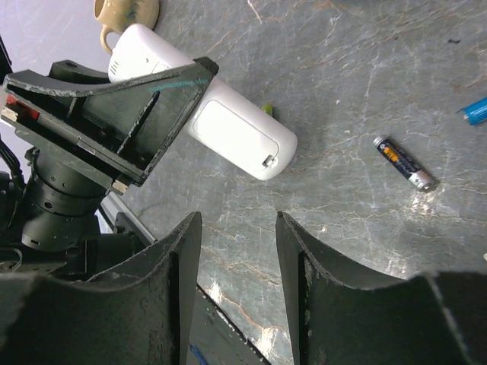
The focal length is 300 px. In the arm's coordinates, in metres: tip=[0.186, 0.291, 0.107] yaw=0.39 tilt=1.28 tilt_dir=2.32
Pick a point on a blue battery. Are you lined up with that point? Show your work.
Blue battery: at (475, 112)
Going straight down, the gripper lands at: (341, 227)
Gap right in the picture ≈ 0.089 m
Gap up in the picture ≈ 0.051 m
Picture right, in the arm's axes = (cos(yaw), sin(yaw)) = (cos(0.39), sin(0.39)) = (0.925, 0.380)
Picture up, in the arm's axes = (-sin(yaw), cos(yaw)) = (-0.380, 0.925)
Move = gap right × picture right + gap up × picture up = 0.089 × (0.925, 0.380) + 0.051 × (-0.380, 0.925) = (0.063, 0.081) m
Goal = tip + move = (0.186, 0.291) + (0.063, 0.081) = (0.249, 0.372) m
Distance to move = √(0.063² + 0.081²) = 0.103 m
Lined up (within 0.02 m)? 0.103 ≥ 0.02, so no
